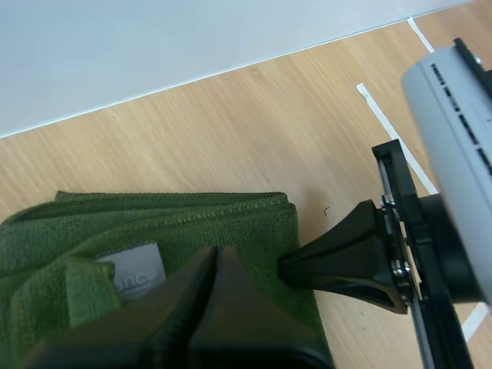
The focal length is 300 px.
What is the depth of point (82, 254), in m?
0.16
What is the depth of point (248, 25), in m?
0.26
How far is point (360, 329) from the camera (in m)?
0.23
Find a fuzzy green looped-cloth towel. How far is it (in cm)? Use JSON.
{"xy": [55, 287], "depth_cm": 14.8}
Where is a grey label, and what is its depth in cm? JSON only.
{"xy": [139, 268], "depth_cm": 16.0}
